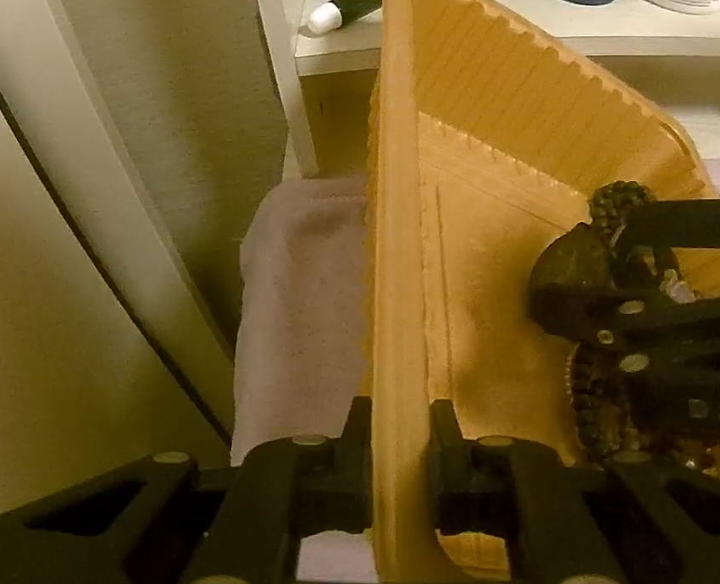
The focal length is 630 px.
i need the depth for the point at x=339, y=204
A rough figure will do. -> I'd estimate 38 cm.
How far off is the point at x=394, y=279 from whoever took this picture? A rough figure will do. -> It's about 14 cm away.
Of the point at x=628, y=68 and the point at x=217, y=427, which sits deeper in the scene? -> I'd go with the point at x=217, y=427.
Along the viewing direction, how far away is the point at x=58, y=50? A rough figure will do. -> The depth is 36 cm.
Checking: how far is the point at x=318, y=115 from the point at x=58, y=50? A rough figure will do. -> roughly 18 cm
Depth to the point at x=318, y=115, please. A rough figure will do. -> Close to 36 cm.
